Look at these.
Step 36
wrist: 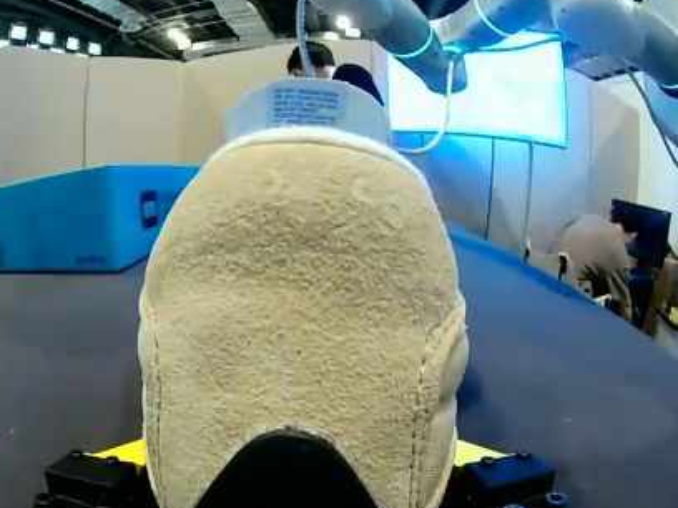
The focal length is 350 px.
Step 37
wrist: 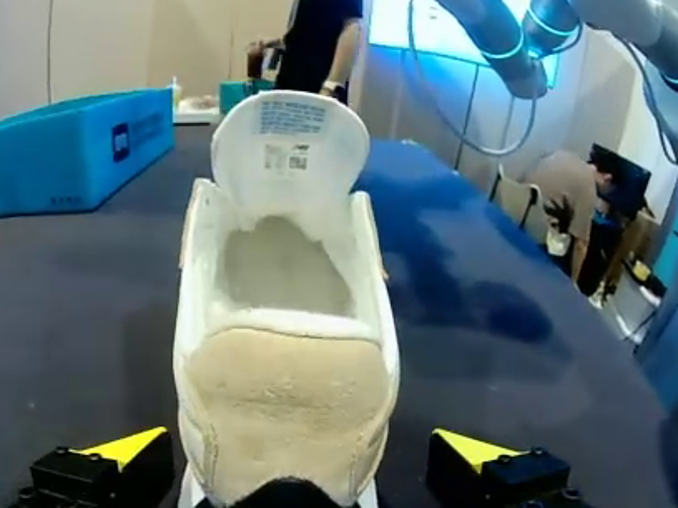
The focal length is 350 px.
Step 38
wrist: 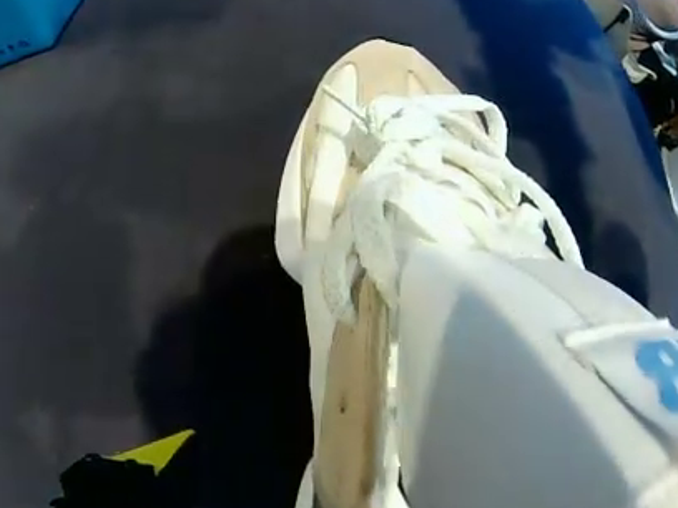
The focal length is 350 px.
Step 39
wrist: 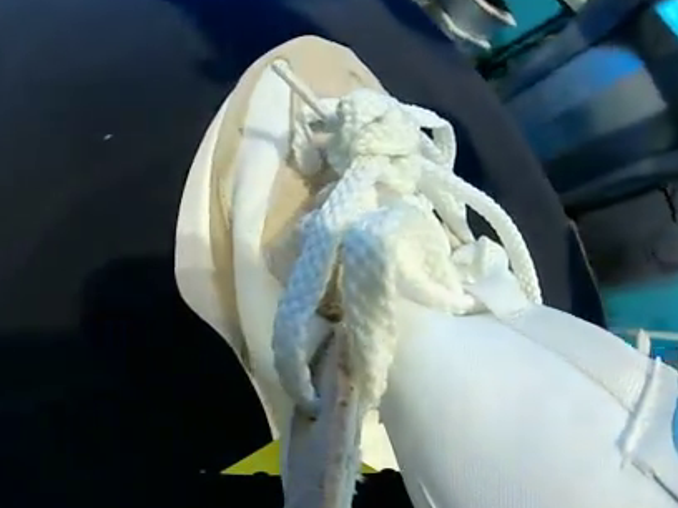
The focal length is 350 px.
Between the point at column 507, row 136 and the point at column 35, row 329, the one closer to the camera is the point at column 35, row 329.
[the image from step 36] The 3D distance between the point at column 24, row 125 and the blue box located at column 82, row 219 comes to 208.7 centimetres.
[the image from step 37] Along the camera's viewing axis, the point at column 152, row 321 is 22.8 centimetres out.
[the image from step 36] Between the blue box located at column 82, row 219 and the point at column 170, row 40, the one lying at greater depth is the point at column 170, row 40.
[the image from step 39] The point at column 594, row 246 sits 107.4 centimetres from the camera.
